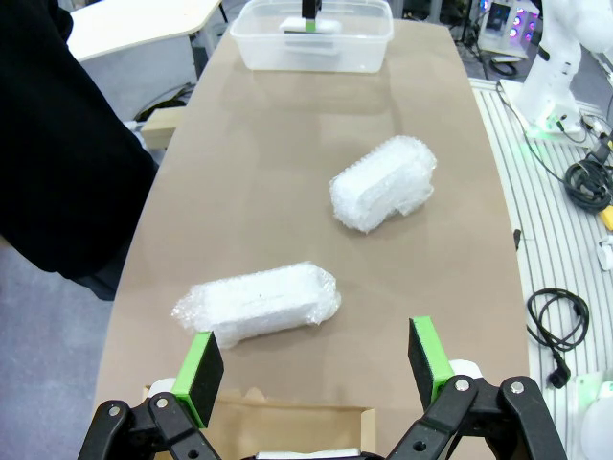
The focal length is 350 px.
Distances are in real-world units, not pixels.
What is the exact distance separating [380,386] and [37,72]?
0.687 m

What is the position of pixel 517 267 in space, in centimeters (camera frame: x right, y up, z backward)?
(30.9, -4.6, -45.5)

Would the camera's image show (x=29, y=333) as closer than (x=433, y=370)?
No

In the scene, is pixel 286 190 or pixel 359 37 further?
pixel 359 37

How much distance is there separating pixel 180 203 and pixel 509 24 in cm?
273.9

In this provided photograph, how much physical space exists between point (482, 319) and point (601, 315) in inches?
15.45

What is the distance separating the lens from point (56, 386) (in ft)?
4.140

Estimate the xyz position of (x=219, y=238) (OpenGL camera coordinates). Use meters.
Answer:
(-0.134, -0.002, -0.503)

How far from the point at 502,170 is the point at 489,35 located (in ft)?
7.194

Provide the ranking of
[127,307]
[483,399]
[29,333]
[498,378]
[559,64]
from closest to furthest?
[483,399]
[498,378]
[127,307]
[559,64]
[29,333]

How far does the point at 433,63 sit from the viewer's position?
69.2cm

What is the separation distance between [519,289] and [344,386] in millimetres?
286

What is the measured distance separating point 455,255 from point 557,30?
24.23 inches

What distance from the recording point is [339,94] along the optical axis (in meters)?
0.643

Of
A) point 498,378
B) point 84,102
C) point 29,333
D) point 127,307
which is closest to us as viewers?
point 498,378

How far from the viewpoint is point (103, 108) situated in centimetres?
57.3

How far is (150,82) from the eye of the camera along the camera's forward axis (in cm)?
221.7

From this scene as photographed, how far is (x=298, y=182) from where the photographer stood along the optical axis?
0.544m

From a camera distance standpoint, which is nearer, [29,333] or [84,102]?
[84,102]

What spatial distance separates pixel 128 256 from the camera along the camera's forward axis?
49.6 centimetres

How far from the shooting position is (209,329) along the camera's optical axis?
36.2 cm

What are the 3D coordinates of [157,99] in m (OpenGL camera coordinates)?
(-1.053, 0.947, -2.115)

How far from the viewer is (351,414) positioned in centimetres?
37.9
